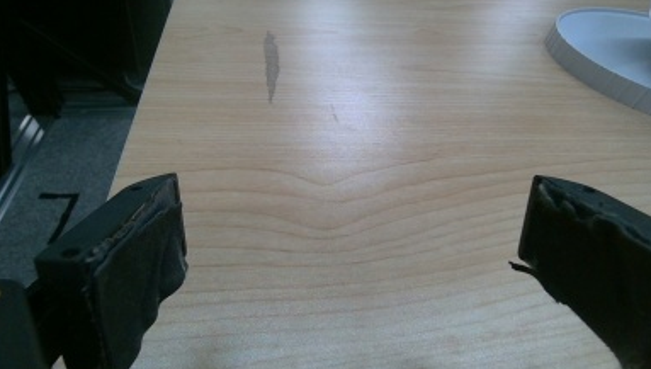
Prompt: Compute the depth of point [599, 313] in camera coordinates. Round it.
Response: 8 cm.

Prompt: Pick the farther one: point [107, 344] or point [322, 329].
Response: Point [322, 329].

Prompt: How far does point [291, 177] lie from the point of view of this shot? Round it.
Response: 17 cm.

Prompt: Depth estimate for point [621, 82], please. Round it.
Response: 25 cm.

